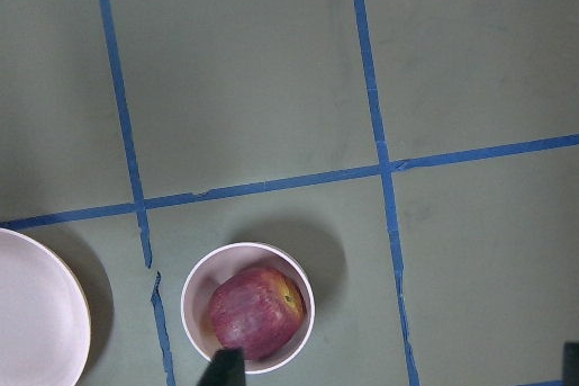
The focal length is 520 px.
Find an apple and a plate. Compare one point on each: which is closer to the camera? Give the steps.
Apple: pixel (259, 307), depth ≈ 46.6 cm
Plate: pixel (43, 305), depth ≈ 52.4 cm
Depths: 46.6 < 52.4
Closer to the camera: apple
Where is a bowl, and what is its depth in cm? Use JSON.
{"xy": [228, 260], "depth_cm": 50.9}
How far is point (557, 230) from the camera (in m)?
0.505
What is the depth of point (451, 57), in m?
0.496
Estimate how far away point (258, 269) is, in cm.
49.3
